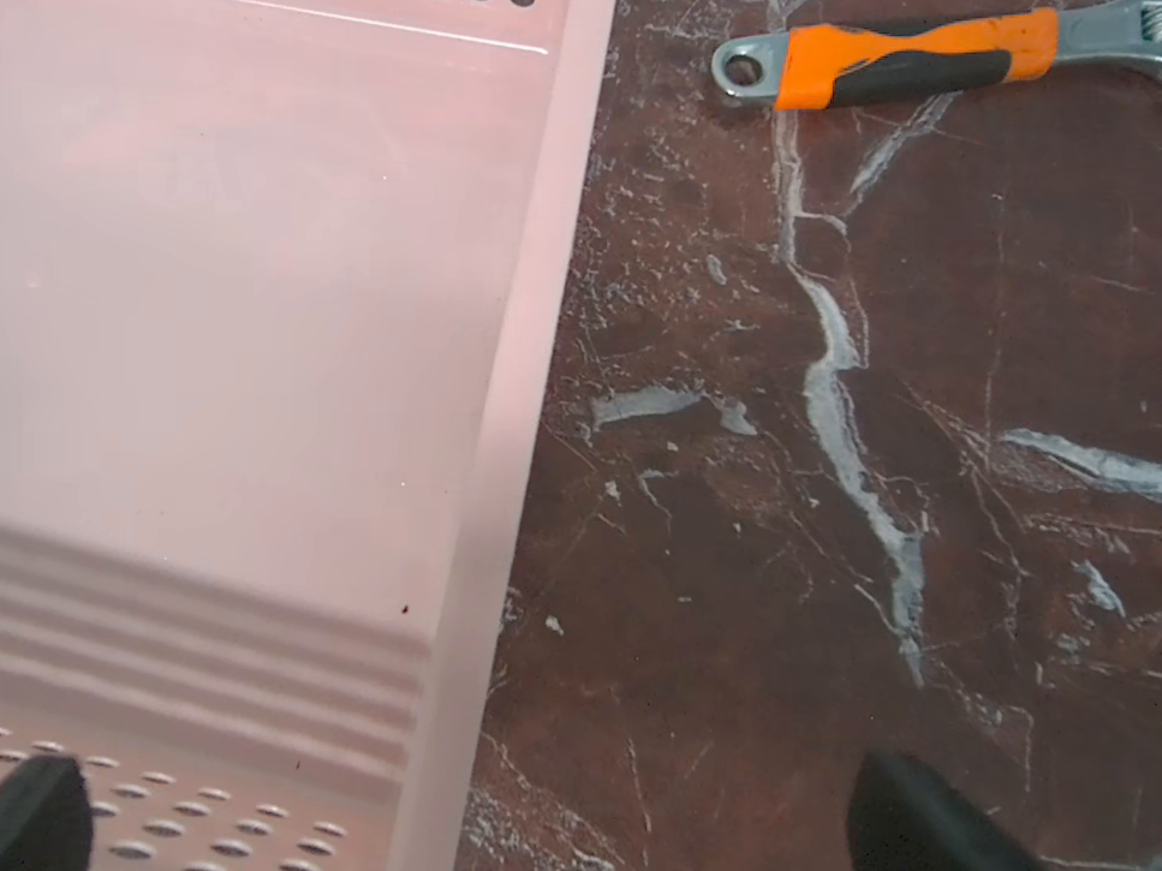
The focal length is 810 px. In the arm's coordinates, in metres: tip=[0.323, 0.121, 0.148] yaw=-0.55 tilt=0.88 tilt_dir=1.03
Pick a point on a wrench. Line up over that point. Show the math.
Wrench: pixel (954, 54)
Spot straight below the gripper: (471, 769)
Error right in the picture ≈ 0.161 m
Error up in the picture ≈ 0.201 m
Picture right, in the arm's axes = (cos(yaw), sin(yaw)) = (cos(-0.55), sin(-0.55)) = (0.853, -0.523)
Picture up, in the arm's axes = (-sin(yaw), cos(yaw)) = (0.523, 0.853)
Move = error right * picture right + error up * picture up = 0.161 * (0.853, -0.523) + 0.201 * (0.523, 0.853) = (0.242, 0.087) m
Goal = tip + move = (0.323, 0.121) + (0.242, 0.087) = (0.565, 0.208) m
Distance to move = sqrt(0.242^2 + 0.087^2) = 0.257 m
Lined up to begin with (within 0.02 m)? 0.257 >= 0.02, so no
